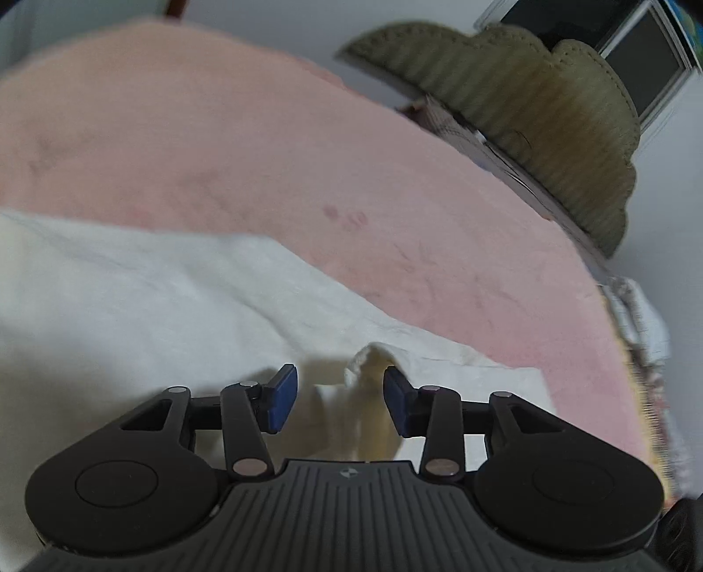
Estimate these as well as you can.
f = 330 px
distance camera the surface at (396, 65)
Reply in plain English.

The depth is 1062 millimeters.

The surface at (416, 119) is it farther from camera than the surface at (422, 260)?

Yes

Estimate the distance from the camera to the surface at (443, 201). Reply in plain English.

Somewhere near 412 millimeters.

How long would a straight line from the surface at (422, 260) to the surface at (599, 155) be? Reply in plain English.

About 1678 millimeters.

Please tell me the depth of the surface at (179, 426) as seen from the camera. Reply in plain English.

Looks like 73 millimeters.

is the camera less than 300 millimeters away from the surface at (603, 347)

No

